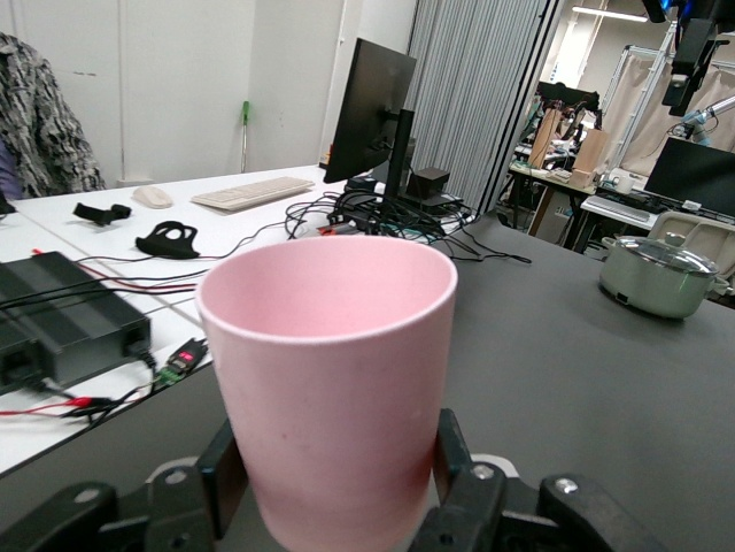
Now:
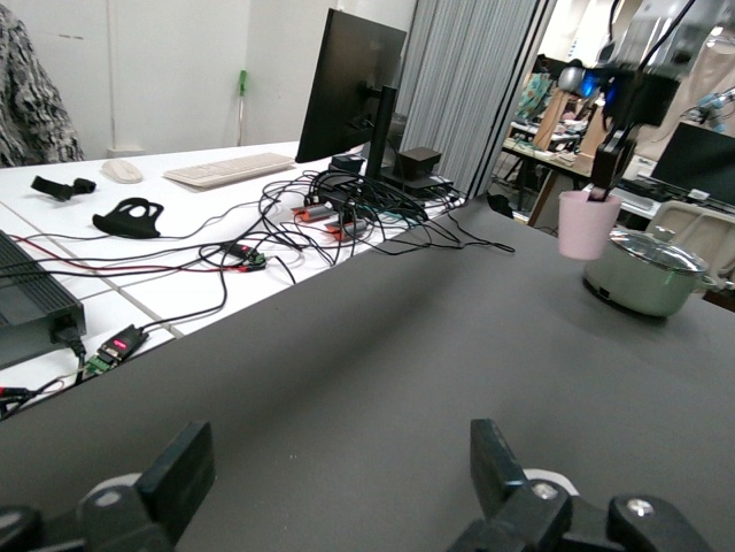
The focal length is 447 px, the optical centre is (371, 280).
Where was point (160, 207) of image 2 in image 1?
[194, 230]
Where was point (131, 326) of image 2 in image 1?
[192, 339]
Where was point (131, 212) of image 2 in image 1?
[167, 234]
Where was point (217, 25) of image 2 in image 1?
[222, 59]
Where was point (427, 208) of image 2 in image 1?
[443, 224]
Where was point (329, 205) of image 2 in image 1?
[352, 223]
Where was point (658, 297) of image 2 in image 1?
[675, 299]
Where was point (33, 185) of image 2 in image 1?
[75, 212]
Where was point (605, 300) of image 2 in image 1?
[624, 305]
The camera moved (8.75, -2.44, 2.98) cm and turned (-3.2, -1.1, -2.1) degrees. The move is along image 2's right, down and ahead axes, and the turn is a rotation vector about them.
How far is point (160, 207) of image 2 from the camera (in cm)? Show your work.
Same point in image 1: (194, 230)
Lens distortion: small
Without the rotation = (194, 230) rotated by (3.2, 1.1, 2.1) degrees = (205, 199)
Shift in x = 205 − 160 = 45 px
Pixels from centre = 205 − 371 = -166 px
Depth = (focal length × move right − pixels from centre × move ahead) ÷ shift = (447 × 8.75 − (-166) × 2.98) ÷ 45 = (3911.25 − (-494.68)) ÷ 45 = 4405.93 ÷ 45 = 97.9 cm
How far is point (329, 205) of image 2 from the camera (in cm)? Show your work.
Same point in image 1: (352, 223)
Lens distortion: small
Without the rotation = (352, 223) rotated by (3.2, 1.1, 2.1) degrees = (363, 197)
Shift in x = 363 − 329 = 34 px
Pixels from centre = 363 − 371 = -8 px
Depth = (focal length × move right − pixels from centre × move ahead) ÷ shift = (447 × 8.75 − (-8) × 2.98) ÷ 34 = (3911.25 − (-23.84)) ÷ 34 = 3935.09 ÷ 34 = 115.7 cm
